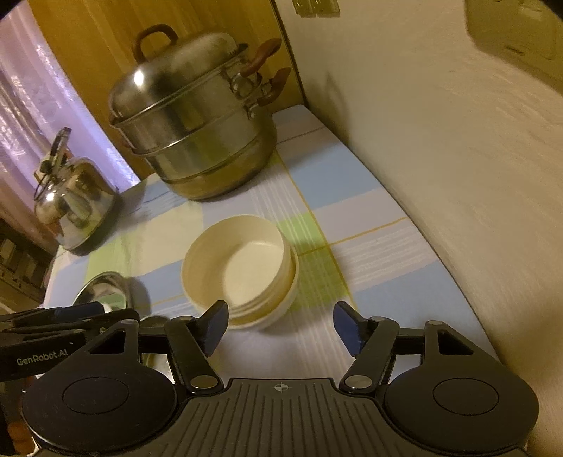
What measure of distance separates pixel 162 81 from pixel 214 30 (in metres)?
0.124

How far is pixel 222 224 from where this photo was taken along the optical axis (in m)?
0.293

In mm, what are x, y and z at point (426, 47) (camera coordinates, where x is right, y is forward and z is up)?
(123, 147, 163)

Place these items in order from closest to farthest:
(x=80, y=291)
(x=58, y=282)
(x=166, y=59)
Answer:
(x=166, y=59) → (x=80, y=291) → (x=58, y=282)

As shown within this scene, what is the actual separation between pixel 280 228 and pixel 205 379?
0.334 m

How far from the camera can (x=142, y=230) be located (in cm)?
51.0

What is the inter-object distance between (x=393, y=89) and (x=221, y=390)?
306 millimetres

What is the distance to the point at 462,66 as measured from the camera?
0.123m

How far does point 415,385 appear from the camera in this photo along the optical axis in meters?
0.052

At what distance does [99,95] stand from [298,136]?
49.1 centimetres

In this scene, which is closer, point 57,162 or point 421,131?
point 421,131

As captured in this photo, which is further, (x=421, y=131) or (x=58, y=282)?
(x=58, y=282)

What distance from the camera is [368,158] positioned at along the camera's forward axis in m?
0.406

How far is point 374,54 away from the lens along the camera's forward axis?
228mm

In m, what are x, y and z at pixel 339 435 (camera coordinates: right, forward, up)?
(0.012, 0.041, -0.037)

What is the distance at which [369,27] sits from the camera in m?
0.200

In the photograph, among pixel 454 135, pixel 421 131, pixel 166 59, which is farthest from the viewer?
pixel 166 59

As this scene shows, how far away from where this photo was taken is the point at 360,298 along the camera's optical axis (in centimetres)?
28.6

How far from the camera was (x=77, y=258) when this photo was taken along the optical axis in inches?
21.60

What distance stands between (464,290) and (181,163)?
439 mm

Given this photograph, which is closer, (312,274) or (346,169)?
(312,274)

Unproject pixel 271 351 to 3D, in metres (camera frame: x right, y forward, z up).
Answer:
(-0.008, 0.283, -0.122)

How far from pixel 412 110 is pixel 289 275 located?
0.213 meters
